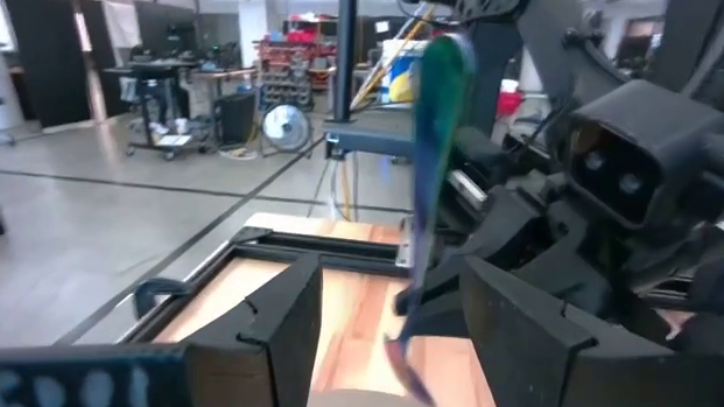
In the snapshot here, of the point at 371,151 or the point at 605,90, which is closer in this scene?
the point at 605,90

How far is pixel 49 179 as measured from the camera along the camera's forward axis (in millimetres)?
3280

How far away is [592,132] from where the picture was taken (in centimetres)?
15.6

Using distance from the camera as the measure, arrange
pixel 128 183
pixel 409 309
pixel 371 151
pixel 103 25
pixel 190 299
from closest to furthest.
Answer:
pixel 409 309 < pixel 190 299 < pixel 371 151 < pixel 128 183 < pixel 103 25

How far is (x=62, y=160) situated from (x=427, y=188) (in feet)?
15.626

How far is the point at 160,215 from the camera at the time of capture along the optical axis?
2.677 m

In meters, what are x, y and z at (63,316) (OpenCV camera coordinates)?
(-1.364, 0.517, 1.700)

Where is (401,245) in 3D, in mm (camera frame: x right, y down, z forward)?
(68, 72, 651)

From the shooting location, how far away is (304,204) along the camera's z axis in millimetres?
2905

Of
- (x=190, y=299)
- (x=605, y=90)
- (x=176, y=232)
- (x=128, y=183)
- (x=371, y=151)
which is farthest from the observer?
(x=128, y=183)

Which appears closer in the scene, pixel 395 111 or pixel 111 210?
pixel 395 111

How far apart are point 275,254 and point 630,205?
0.549m

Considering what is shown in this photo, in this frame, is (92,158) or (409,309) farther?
(92,158)

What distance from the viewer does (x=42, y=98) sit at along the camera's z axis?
13.917 feet

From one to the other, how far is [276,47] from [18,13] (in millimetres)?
2621

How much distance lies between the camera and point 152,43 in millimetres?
3562

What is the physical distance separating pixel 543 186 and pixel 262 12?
16.834 feet

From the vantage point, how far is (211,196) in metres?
3.009

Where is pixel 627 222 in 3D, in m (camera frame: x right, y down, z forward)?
(0.111, 0.008, 0.156)

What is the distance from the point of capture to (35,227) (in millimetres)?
2470

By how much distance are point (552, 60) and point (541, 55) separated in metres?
0.013

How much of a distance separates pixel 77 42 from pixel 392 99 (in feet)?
15.878

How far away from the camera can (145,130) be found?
12.728 feet
